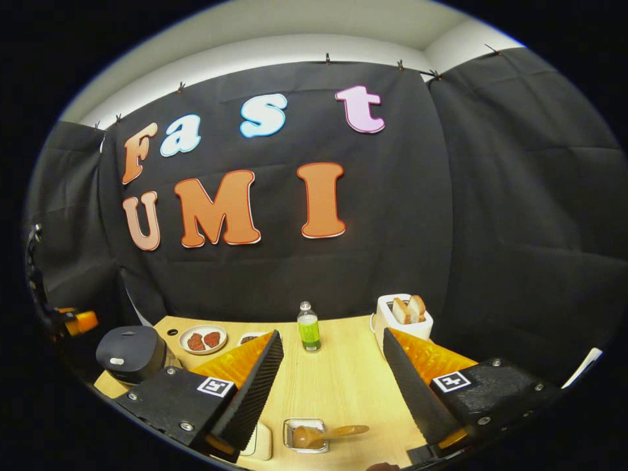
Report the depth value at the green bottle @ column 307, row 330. Roughly 53.1 centimeters from the viewpoint.
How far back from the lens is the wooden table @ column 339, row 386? Roughly 38.7 centimeters.
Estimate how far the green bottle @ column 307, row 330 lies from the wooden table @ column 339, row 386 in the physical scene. Around 20.5 centimeters, point to point.
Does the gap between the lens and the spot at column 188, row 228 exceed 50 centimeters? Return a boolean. True
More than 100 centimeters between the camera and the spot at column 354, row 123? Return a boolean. False
